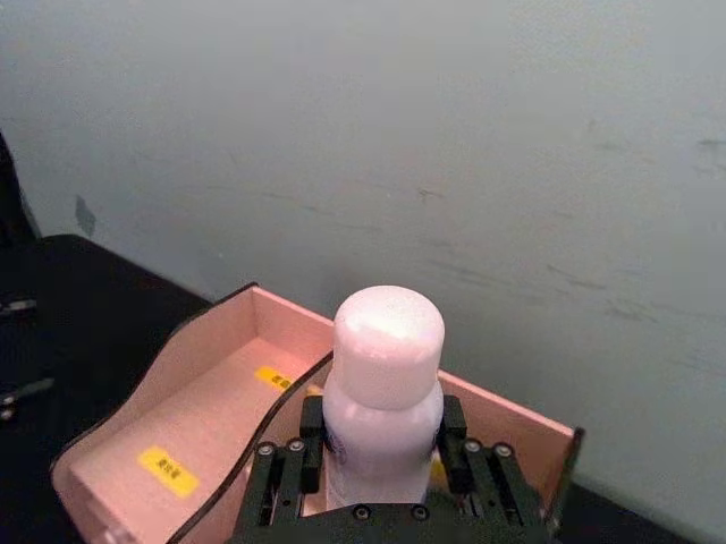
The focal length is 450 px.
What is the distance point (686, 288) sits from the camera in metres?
0.282

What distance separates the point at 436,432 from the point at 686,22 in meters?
0.247

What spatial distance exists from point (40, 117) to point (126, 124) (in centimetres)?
23.7

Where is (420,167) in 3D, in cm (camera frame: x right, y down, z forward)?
(4.8, -8.3, 35.3)

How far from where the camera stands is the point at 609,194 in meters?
0.284

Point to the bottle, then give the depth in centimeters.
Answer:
(383, 397), 13.3 centimeters

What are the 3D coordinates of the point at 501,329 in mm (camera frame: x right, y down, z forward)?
(119, 48, 373)

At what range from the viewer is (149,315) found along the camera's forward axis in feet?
1.916

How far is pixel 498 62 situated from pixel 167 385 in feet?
1.089

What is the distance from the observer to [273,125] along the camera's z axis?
1.378 feet

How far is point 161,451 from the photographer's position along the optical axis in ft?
1.002

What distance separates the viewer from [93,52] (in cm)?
53.4

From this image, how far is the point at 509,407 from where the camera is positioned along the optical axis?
276mm

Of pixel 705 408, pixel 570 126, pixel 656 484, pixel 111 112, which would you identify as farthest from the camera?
pixel 111 112

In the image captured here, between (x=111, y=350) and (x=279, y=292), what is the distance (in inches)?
8.27

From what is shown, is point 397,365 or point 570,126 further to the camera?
point 570,126

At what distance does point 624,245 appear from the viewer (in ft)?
0.959

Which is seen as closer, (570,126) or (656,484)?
(570,126)
